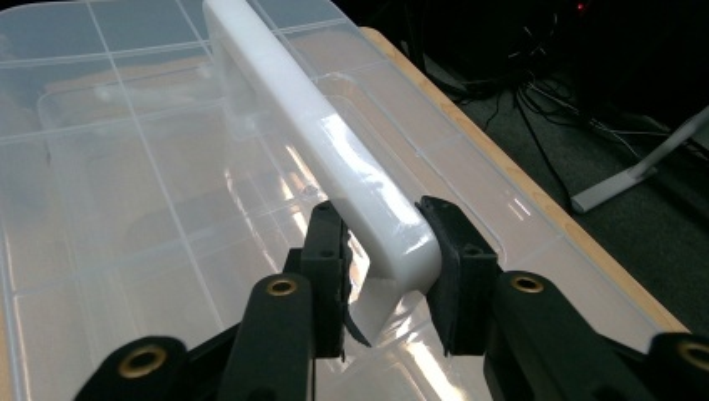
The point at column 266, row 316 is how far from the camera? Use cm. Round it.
The camera is 6 centimeters from the point at column 266, row 316.
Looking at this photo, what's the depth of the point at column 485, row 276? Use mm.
Somewhere near 75 millimeters.
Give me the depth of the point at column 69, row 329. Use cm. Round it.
Its depth is about 25 centimeters.
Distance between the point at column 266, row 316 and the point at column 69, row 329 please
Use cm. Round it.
27 centimeters
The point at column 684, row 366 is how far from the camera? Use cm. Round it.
Its depth is about 5 centimeters.
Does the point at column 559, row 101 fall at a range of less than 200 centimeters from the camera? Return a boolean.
True
